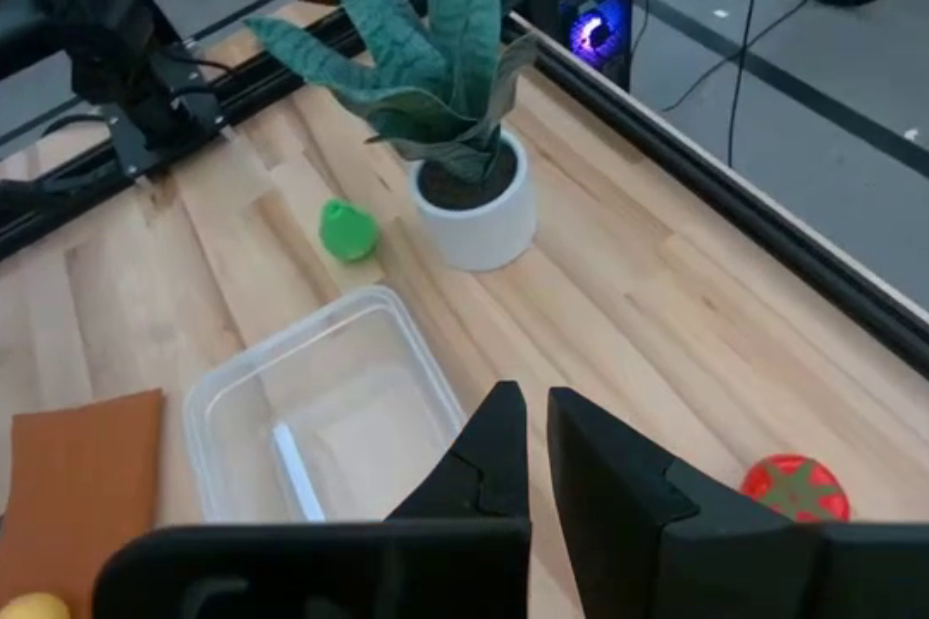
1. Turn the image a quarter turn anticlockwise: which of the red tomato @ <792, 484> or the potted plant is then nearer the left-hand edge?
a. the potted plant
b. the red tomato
a
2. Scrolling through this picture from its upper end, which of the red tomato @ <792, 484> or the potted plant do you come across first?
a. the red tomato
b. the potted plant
b
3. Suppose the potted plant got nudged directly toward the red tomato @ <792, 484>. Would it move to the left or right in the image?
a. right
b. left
a
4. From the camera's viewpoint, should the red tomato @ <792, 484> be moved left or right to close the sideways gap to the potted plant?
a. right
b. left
b
